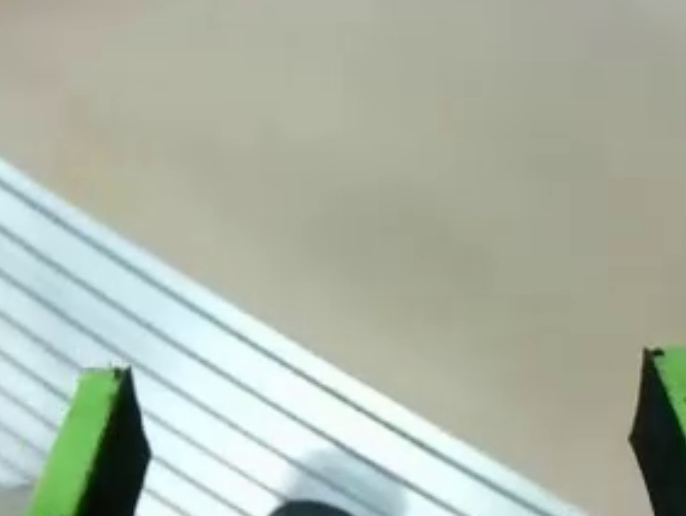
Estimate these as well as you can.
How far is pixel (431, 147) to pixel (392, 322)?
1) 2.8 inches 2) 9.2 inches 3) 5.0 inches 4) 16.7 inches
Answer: 1) 2.8 inches
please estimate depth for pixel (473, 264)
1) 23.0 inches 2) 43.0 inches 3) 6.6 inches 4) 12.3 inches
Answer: 4) 12.3 inches
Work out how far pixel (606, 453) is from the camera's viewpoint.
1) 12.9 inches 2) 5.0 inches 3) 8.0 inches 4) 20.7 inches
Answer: 1) 12.9 inches
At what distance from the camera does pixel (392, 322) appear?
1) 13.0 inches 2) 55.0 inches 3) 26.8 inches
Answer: 1) 13.0 inches
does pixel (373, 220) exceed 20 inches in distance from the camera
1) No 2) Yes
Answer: 1) No
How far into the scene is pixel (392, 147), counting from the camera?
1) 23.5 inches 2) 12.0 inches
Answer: 2) 12.0 inches
